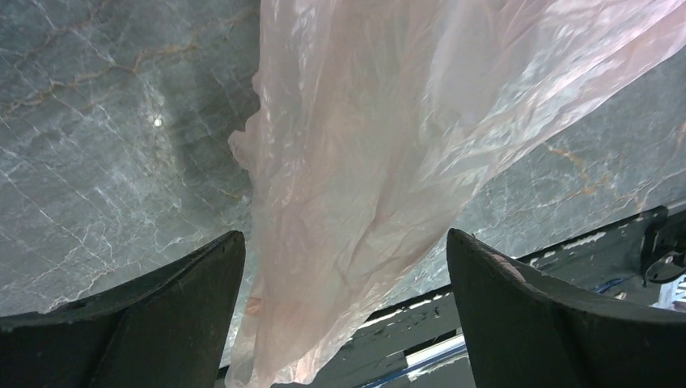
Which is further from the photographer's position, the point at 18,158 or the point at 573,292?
the point at 18,158

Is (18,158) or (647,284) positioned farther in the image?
(647,284)

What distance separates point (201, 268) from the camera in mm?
104

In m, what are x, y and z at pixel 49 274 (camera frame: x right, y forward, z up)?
(-0.154, 0.178, -0.041)

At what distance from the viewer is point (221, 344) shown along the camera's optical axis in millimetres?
120

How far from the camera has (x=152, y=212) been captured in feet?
0.606

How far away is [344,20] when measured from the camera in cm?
17.9

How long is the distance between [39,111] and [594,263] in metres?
0.407

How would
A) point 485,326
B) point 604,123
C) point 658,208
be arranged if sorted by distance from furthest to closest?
point 658,208
point 604,123
point 485,326

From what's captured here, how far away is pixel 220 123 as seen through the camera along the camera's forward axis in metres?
0.181

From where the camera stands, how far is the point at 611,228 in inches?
12.15

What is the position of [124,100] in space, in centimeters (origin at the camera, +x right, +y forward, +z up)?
(-10.7, 16.5, 4.5)

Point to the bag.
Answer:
(364, 162)

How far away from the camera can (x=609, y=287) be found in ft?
1.073

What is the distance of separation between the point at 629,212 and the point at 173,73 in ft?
1.215

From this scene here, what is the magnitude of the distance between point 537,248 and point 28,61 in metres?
0.338

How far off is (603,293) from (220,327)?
0.355m

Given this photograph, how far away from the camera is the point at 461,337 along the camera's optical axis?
29.0cm
